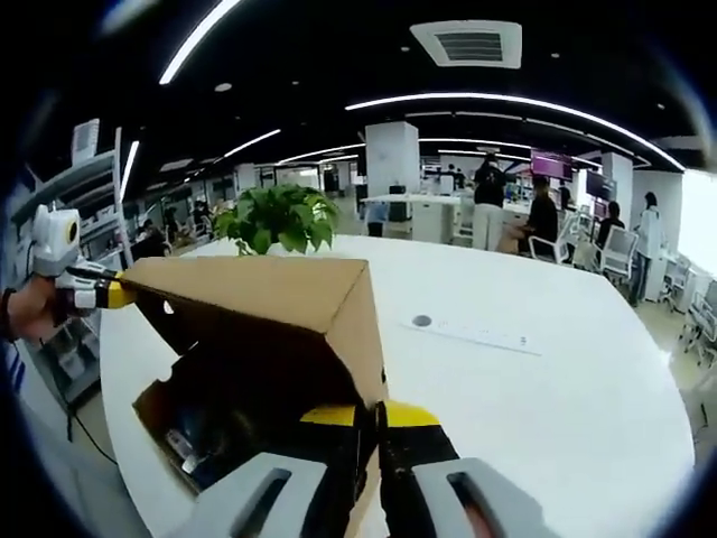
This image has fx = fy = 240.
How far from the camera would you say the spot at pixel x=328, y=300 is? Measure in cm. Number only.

8.2

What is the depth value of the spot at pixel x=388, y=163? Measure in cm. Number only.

478.3

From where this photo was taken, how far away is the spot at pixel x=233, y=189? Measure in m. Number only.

5.234

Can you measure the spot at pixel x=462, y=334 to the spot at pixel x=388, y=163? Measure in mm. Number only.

5259

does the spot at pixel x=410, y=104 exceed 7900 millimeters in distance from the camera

no

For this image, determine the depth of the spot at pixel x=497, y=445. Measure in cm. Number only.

21.0

